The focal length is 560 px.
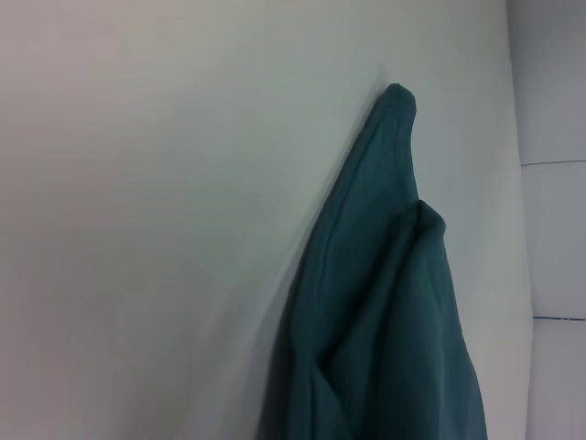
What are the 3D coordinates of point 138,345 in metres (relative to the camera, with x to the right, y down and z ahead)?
(-0.034, 0.028, 0.128)

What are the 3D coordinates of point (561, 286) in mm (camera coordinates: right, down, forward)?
(531, 122, 1089)

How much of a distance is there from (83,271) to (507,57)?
0.821 meters

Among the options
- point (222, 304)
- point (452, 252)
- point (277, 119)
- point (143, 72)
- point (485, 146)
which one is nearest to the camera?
point (143, 72)

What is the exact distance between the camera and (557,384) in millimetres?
1040

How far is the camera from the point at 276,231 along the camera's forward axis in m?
0.187

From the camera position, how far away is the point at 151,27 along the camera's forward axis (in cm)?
13.5

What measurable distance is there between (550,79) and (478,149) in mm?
371

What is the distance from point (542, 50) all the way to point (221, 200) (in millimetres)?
815

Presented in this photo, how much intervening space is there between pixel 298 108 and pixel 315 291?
0.221 feet

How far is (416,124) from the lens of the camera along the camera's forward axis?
349 mm

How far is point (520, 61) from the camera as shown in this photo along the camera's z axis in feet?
2.777

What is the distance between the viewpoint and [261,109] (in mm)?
180

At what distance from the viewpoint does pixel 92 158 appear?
0.117m

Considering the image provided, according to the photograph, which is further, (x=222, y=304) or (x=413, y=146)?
(x=413, y=146)

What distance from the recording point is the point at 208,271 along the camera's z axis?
0.152 metres

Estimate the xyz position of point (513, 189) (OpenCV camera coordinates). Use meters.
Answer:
(0.339, -0.051, 0.842)

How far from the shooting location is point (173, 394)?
0.454ft

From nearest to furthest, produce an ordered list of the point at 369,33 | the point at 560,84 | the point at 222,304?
1. the point at 222,304
2. the point at 369,33
3. the point at 560,84

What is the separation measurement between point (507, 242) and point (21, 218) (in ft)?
2.491

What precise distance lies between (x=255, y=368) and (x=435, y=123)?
0.918 ft

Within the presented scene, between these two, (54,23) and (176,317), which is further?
(176,317)

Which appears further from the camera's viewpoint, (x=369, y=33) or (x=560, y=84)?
(x=560, y=84)
